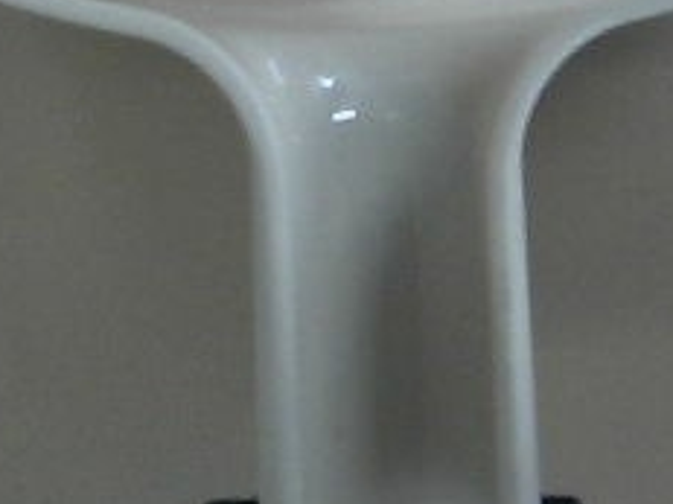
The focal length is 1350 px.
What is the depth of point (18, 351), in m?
0.26
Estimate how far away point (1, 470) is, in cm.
25.5
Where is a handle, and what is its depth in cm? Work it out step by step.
Location: (394, 383)
Edge pixels: (260, 416), (534, 416)
Size in the image = 534 - 260 = 274 px
Actual size ≈ 2.9 cm
Distance = focal length × actual size / size in the image = 1350 × 2.9 / 274 = 14.3 cm
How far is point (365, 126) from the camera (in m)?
0.15
